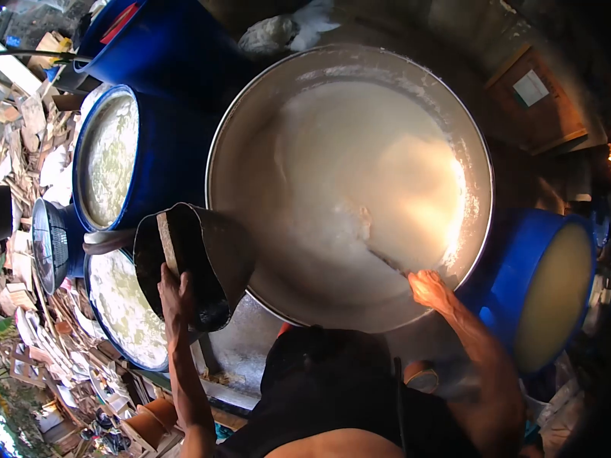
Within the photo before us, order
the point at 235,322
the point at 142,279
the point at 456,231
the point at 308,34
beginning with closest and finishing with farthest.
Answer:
the point at 142,279, the point at 456,231, the point at 308,34, the point at 235,322

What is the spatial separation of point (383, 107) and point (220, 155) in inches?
21.82

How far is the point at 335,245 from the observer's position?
75.9 centimetres

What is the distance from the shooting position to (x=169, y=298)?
0.385 metres

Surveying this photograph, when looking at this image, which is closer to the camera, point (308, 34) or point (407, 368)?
point (308, 34)

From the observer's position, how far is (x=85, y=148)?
2.087 feet

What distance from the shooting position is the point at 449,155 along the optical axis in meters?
0.649

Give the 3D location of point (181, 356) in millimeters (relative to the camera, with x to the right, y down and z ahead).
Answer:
(-236, 254, 359)

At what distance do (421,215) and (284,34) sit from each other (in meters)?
1.317

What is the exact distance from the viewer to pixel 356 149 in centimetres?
72.2

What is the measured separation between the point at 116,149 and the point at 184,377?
783mm

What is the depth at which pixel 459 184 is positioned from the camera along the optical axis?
0.647 meters

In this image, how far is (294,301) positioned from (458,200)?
0.626 m

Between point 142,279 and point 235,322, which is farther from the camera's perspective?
point 235,322

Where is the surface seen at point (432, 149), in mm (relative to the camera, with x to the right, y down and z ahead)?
(429, -262, 663)

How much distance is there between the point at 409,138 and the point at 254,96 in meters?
0.504

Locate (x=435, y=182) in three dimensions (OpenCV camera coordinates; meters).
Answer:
(0.432, -0.151, 0.674)

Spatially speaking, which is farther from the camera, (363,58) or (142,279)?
(363,58)

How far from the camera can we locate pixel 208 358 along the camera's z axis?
153.3cm

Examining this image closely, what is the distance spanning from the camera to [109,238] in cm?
54.3

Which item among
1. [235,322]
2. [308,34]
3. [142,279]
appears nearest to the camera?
[142,279]

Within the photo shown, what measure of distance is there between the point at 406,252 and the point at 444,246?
0.460ft

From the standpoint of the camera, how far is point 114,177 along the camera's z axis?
0.615 meters
